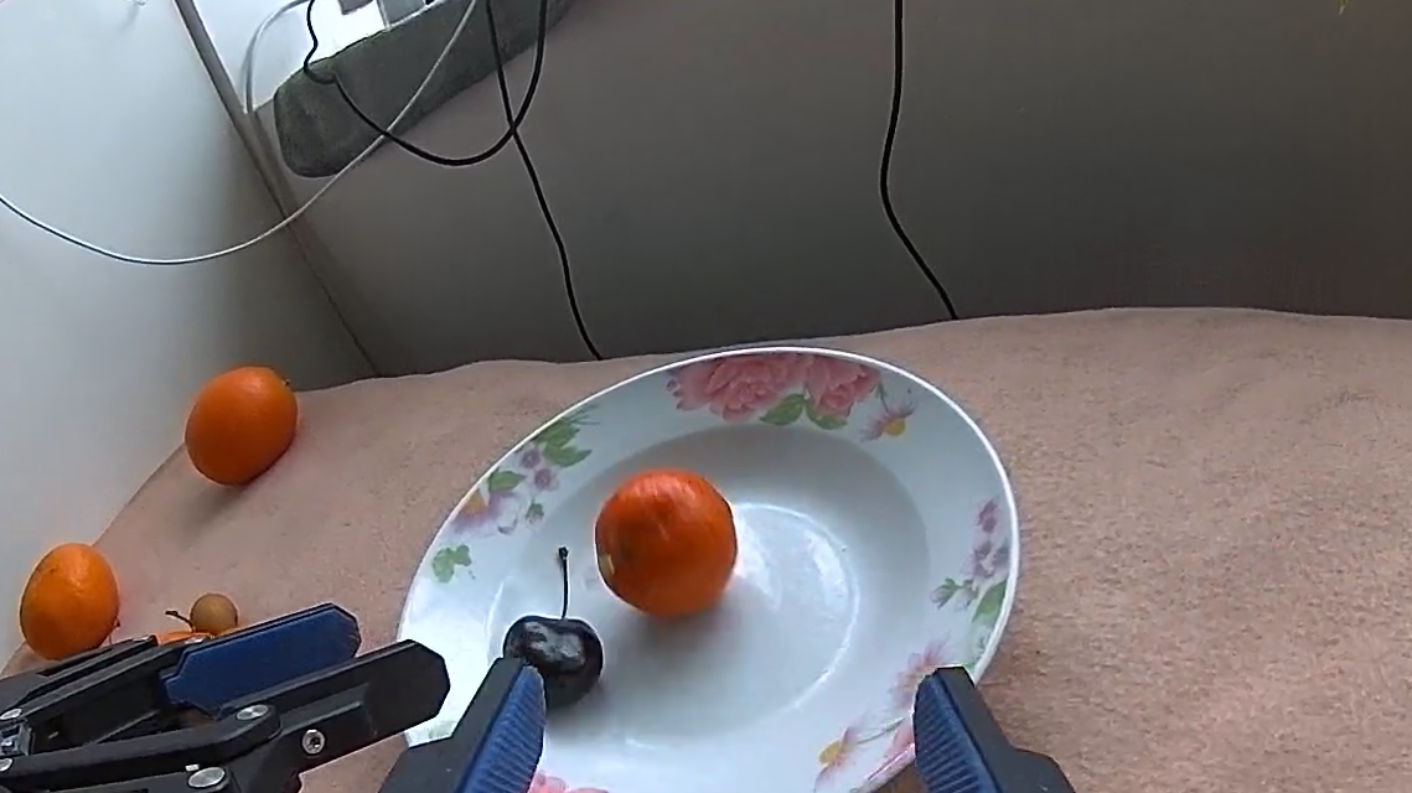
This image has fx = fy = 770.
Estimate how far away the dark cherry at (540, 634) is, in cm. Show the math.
Real span ≈ 2.3 cm
Opposite edges: (502, 648), (580, 620)
Apparent span = √((580 - 502)² + (648 - 620)²) = 83 px
Depth = focal length · real span / apparent span = 770 · 2.3 / 83 = 21.3 cm
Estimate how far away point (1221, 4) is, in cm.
26.3
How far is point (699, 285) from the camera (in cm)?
47.1
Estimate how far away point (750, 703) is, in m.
0.196
